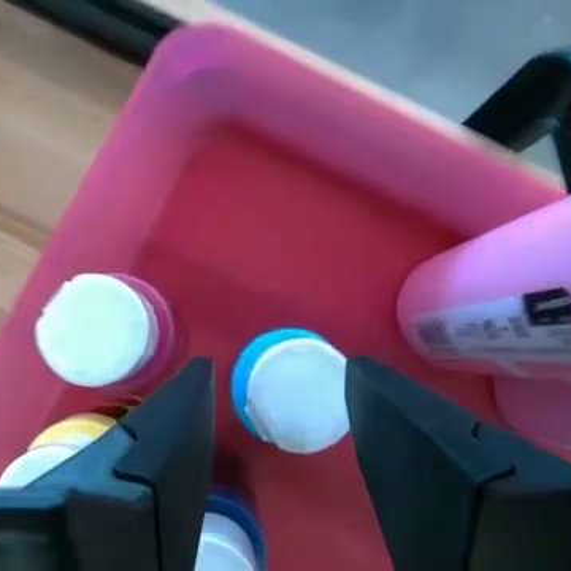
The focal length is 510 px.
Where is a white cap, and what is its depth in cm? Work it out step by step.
Location: (97, 319)
Edges: (58, 373), (134, 290)
Size in pixels = sqrt((134 - 58)^2 + (373 - 290)^2) = 113 px
True size: about 2.6 cm
Depth = focal length * true size / size in pixels = 510 * 2.6 / 113 = 11.7 cm
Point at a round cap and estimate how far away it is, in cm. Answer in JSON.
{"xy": [224, 544], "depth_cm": 11.7}
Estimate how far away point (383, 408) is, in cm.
8.5
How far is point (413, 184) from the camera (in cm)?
20.0
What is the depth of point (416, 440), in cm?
7.3
